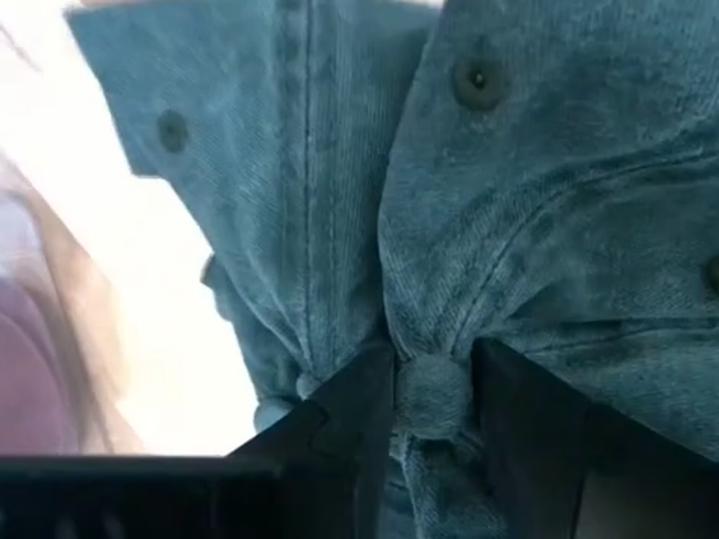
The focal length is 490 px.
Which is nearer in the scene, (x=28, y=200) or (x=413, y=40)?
(x=413, y=40)

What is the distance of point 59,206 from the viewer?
0.289 meters

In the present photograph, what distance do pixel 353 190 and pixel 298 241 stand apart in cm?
1.7

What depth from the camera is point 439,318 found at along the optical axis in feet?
0.335

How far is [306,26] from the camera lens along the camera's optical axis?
106 millimetres

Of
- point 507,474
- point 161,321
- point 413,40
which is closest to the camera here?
point 507,474

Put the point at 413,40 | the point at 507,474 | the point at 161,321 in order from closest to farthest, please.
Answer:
the point at 507,474, the point at 413,40, the point at 161,321

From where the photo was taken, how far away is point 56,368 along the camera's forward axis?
0.272 meters

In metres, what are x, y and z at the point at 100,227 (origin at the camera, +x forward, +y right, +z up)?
(0.283, -0.144, 0.023)

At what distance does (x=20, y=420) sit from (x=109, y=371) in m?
0.048

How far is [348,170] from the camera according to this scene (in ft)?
0.357

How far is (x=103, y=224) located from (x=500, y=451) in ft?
0.858

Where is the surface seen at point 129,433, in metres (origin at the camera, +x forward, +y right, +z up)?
(0.281, -0.128, -0.092)

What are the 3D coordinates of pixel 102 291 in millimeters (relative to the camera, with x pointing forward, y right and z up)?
(284, -144, -12)

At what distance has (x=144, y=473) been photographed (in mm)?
35

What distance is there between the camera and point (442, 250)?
10.2 cm

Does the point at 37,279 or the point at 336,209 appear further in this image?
the point at 37,279

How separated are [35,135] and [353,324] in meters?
0.275

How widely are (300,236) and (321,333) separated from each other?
0.87 inches

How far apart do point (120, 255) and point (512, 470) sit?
0.838 ft

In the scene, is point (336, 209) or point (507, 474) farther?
point (336, 209)

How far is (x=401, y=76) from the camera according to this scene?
10.9 cm

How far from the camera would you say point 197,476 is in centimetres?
3.5
